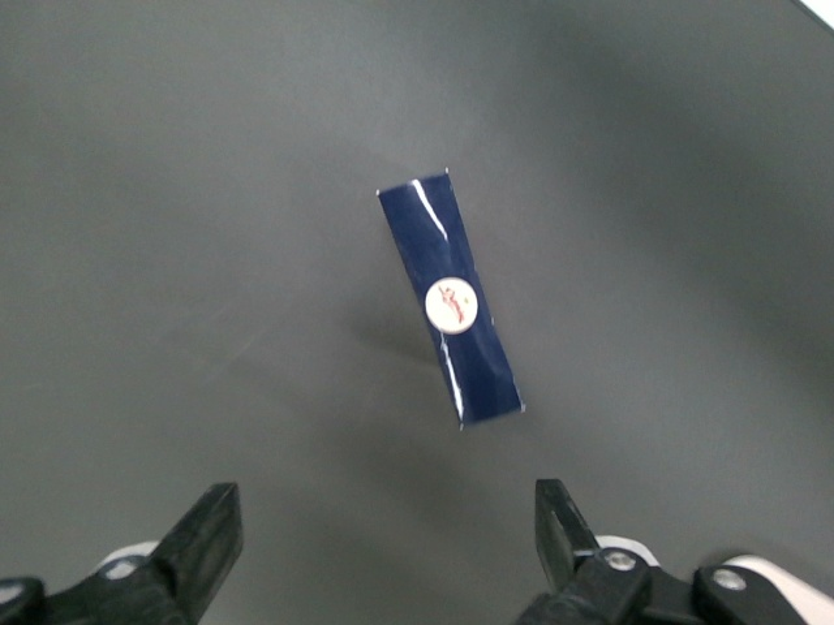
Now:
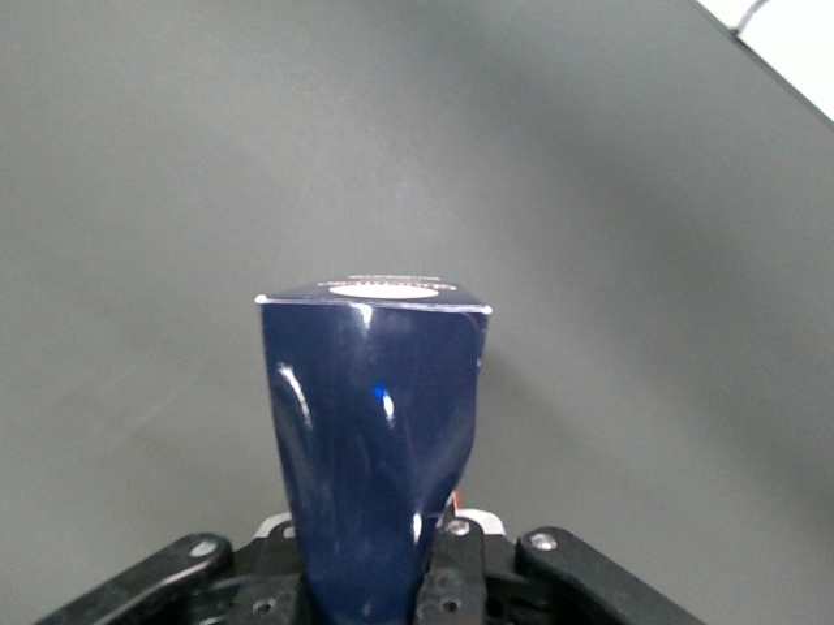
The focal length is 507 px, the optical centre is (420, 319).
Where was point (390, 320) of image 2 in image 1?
moved
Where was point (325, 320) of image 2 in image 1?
moved
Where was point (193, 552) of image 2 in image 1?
on the gripper
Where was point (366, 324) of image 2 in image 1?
moved
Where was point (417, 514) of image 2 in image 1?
moved
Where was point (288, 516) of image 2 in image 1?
on the gripper
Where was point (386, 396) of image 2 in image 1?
moved
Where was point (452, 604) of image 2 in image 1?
on the gripper
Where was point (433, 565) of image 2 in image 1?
on the gripper
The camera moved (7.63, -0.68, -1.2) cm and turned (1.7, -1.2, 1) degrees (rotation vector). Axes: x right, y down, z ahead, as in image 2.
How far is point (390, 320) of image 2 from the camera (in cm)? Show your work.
Match in image 1: it moved, so can't triangulate
Estimated depth ≈ 8.3 cm
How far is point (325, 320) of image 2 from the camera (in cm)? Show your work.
Match in image 1: it moved, so can't triangulate
Estimated depth ≈ 8.3 cm
